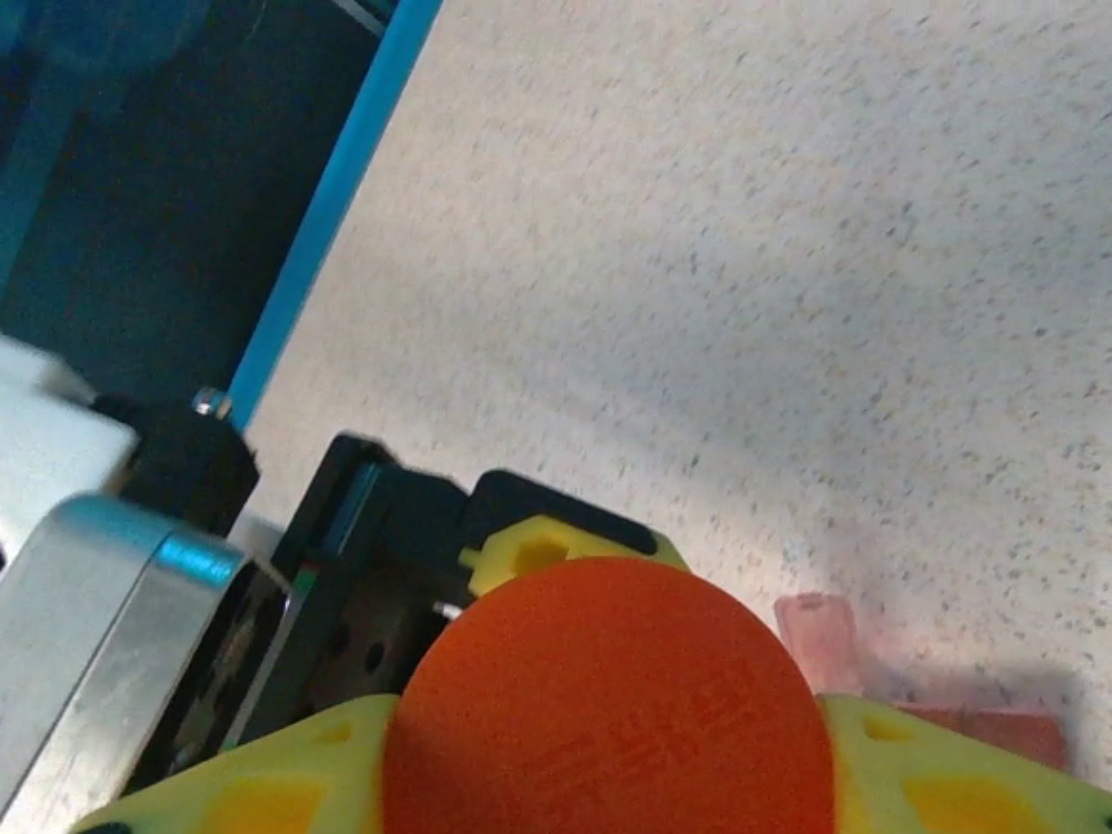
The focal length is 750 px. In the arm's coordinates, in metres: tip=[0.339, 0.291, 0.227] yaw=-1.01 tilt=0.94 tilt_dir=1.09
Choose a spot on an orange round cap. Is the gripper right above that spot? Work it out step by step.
Orange round cap: pixel (608, 743)
Going straight down, the gripper lands at: (951, 716)
Error right in the picture ≈ 0.014 m (measured parallel to the ground, though from here the point appears left of the landing spot)
Error up in the picture ≈ 0.001 m
Picture right, in the arm's axes = (cos(yaw), sin(yaw)) = (cos(-1.01), sin(-1.01)) = (0.532, -0.847)
Picture up, in the arm's axes = (-sin(yaw), cos(yaw)) = (0.847, 0.532)
Move = error right × picture right + error up × picture up = 0.014 × (0.532, -0.847) + 0.001 × (0.847, 0.532) = (0.008, -0.011) m
New position = tip + move = (0.339, 0.291) + (0.008, -0.011) = (0.347, 0.280) m
Distance to move = √(0.008² + (-0.011)²) = 0.014 m
Lined up (within 0.02 m)? 0.014 < 0.02, so yes
